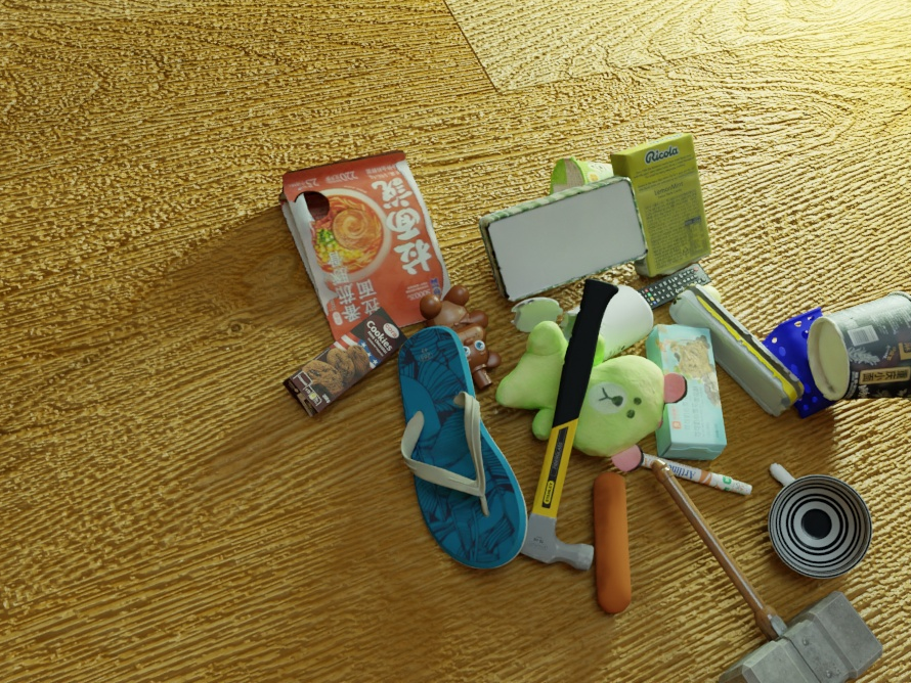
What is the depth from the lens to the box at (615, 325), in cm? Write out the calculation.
Edges: (515, 328), (652, 308)
Actual size across the view ≈ 17.5 cm
Apparent size = √((652 − 515)² + (328 − 308)²) = 138 px
Focal length ≈ 940 px
Distance = focal length × actual size ÷ apparent size = 940 × 17.5 ÷ 138 = 119.2 cm
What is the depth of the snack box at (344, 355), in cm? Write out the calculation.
Edges: (297, 401), (395, 323)
Actual size across the view ≈ 14.5 cm
Apparent size = √((395 − 297)² + (401 − 323)²) = 125 px
Distance = focal length × actual size ÷ apparent size = 940 × 14.5 ÷ 125 = 109.0 cm
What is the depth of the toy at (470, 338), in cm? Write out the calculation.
Edges: (422, 297), (491, 384)
Actual size across the view ≈ 13.5 cm
Apparent size = √((491 − 422)² + (384 − 297)²) = 111 px
Distance = focal length × actual size ÷ apparent size = 940 × 13.5 ÷ 111 = 114.3 cm
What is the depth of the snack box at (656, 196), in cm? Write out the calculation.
Edges: (650, 142), (679, 269)
Actual size across the view ≈ 18.0 cm
Apparent size = √((679 − 650)² + (269 − 142)²) = 130 px
Distance = focal length × actual size ÷ apparent size = 940 × 18.0 ÷ 130 = 130.2 cm
